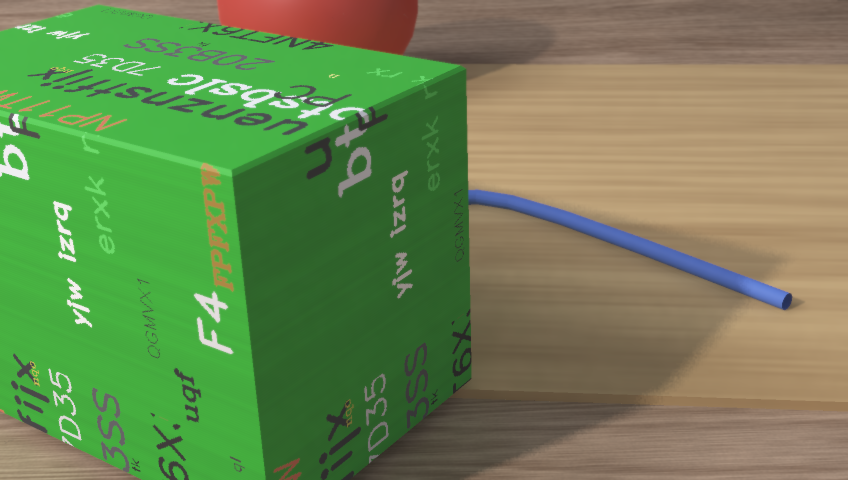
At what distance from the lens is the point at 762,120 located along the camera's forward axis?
43.5cm

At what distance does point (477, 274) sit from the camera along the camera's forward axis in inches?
12.86

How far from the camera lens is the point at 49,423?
0.845ft

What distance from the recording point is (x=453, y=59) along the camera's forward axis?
0.53 meters

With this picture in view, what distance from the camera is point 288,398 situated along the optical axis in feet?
0.71

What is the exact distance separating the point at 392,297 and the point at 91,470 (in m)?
0.08

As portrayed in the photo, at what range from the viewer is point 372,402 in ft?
0.79

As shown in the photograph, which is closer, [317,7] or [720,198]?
[720,198]

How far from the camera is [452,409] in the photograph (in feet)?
0.88

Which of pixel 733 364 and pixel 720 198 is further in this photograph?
pixel 720 198

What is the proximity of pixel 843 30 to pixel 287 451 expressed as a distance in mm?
427

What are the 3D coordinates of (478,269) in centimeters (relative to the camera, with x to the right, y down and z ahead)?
(1.6, 0.8, 32.9)

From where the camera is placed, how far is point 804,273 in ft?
1.05

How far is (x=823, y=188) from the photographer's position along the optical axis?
374 millimetres

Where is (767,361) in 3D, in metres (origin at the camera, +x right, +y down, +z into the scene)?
(0.083, 0.029, 0.279)

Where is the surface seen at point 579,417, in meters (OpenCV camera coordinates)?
(0.036, 0.041, 0.265)

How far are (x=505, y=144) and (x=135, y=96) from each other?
0.21 m

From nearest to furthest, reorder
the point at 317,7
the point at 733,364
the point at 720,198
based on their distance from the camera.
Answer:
the point at 733,364, the point at 720,198, the point at 317,7

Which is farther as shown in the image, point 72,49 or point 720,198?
point 720,198

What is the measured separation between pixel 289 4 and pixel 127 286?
0.768 ft

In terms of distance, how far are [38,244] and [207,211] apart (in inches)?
2.12

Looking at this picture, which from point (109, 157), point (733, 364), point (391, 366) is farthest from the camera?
point (733, 364)

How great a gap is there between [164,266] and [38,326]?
50 mm
